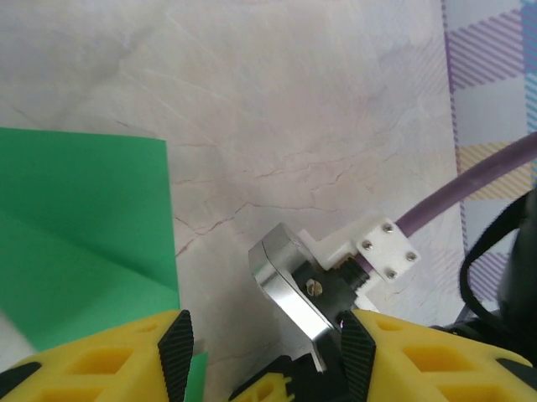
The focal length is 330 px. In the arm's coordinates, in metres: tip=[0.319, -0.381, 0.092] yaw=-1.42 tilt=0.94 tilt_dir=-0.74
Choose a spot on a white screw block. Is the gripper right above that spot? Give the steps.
White screw block: pixel (388, 250)
Spot straight below the gripper: (146, 293)
Gap right in the picture ≈ 0.042 m
Gap up in the picture ≈ 0.020 m
Picture right, in the arm's axes = (cos(yaw), sin(yaw)) = (cos(-1.42), sin(-1.42)) = (0.150, -0.989)
Picture up, in the arm's axes = (-sin(yaw), cos(yaw)) = (0.989, 0.150)
Move = gap right × picture right + gap up × picture up = 0.042 × (0.150, -0.989) + 0.020 × (0.989, 0.150) = (0.026, -0.039) m
New position = tip + move = (0.319, -0.381) + (0.026, -0.039) = (0.345, -0.420) m
Distance to move = √(0.026² + (-0.039)²) = 0.047 m
Lined up (within 0.02 m)? 0.047 ≥ 0.02, so no
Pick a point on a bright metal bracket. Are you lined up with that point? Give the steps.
Bright metal bracket: pixel (289, 288)
Spot straight below the gripper: (146, 293)
Gap right in the picture ≈ 0.029 m
Gap up in the picture ≈ 0.005 m
Picture right, in the arm's axes = (cos(yaw), sin(yaw)) = (cos(-1.42), sin(-1.42)) = (0.150, -0.989)
Picture up, in the arm's axes = (-sin(yaw), cos(yaw)) = (0.989, 0.150)
Move = gap right × picture right + gap up × picture up = 0.029 × (0.150, -0.989) + 0.005 × (0.989, 0.150) = (0.009, -0.028) m
New position = tip + move = (0.319, -0.381) + (0.009, -0.028) = (0.328, -0.409) m
Distance to move = √(0.009² + (-0.028)²) = 0.029 m
Lined up (within 0.02 m)? 0.029 ≥ 0.02, so no
